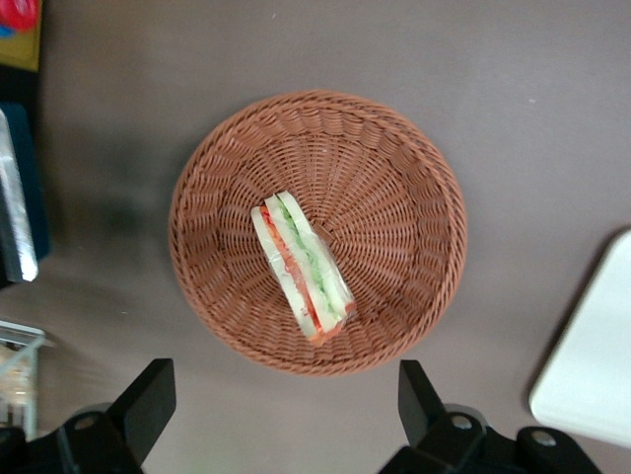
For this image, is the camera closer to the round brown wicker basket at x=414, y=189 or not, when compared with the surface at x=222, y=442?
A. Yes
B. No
A
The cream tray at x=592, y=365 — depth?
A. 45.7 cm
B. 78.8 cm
A
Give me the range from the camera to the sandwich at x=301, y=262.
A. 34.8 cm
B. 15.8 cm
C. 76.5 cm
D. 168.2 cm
A
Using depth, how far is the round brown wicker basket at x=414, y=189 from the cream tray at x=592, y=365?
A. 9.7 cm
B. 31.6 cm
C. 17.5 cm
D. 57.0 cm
B
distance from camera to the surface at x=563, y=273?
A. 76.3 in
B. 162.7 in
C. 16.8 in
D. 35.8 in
C
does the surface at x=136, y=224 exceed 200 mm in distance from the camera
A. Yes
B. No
A
